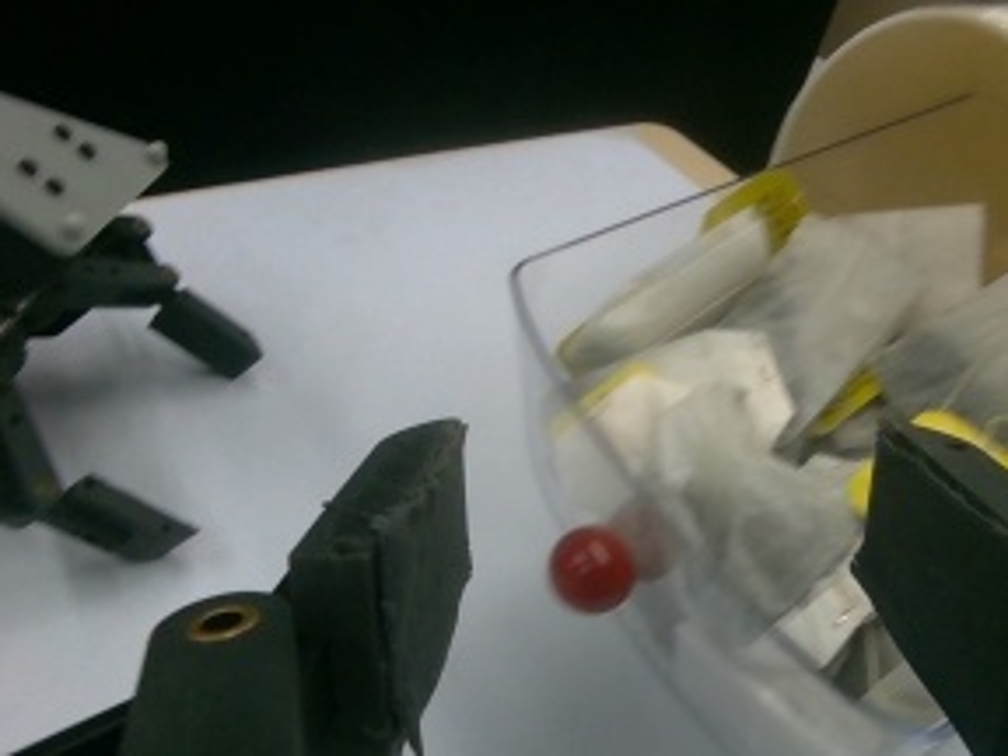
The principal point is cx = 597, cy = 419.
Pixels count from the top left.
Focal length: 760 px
What is the position of the small red knob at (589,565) in inches, measured from the camera along the axes x right, y forward, z up? Answer: (-0.1, 5.7, -1.1)
What are the camera-frame x, y, z coordinates of the yellow Lipton tag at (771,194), in inches? The axes are x right, y forward, z up. Answer: (1.7, 7.3, 2.2)
